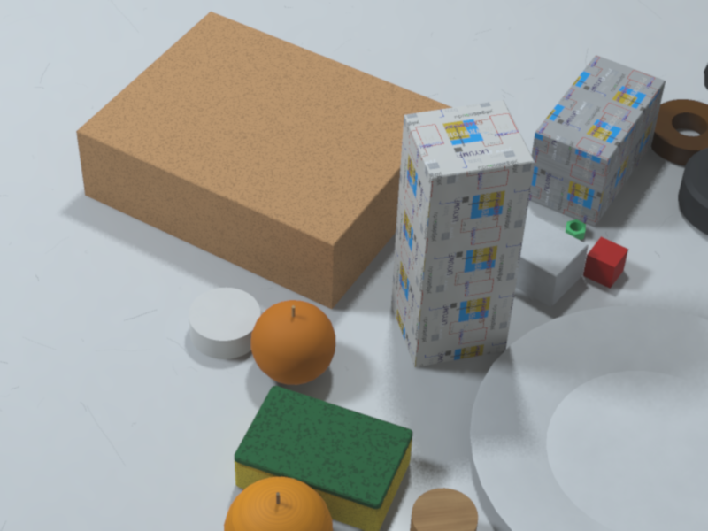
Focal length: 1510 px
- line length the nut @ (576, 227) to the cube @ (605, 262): 7 cm
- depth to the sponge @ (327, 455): 105 cm
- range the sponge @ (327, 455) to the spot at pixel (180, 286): 23 cm
